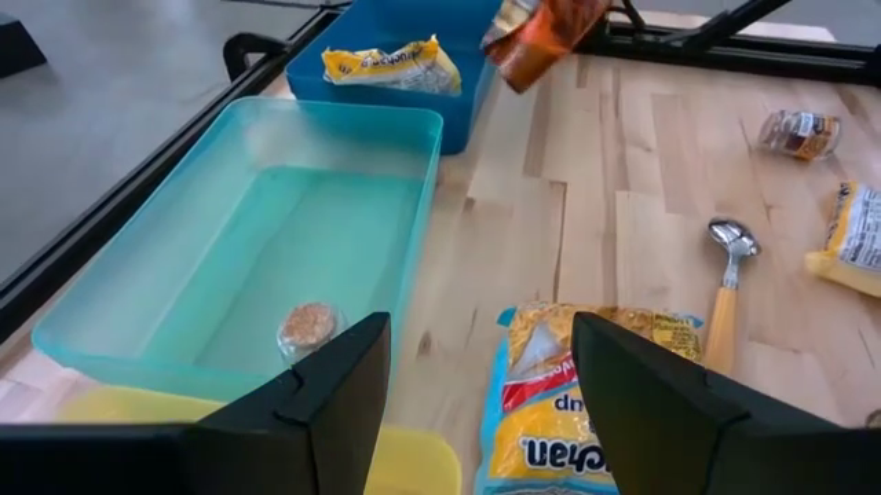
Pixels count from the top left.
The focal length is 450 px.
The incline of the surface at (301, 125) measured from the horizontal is 90°.
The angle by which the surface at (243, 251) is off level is 0°.
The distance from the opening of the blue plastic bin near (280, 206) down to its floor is 6.5 centimeters.
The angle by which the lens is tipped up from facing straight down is 42°.
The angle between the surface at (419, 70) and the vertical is 30°.
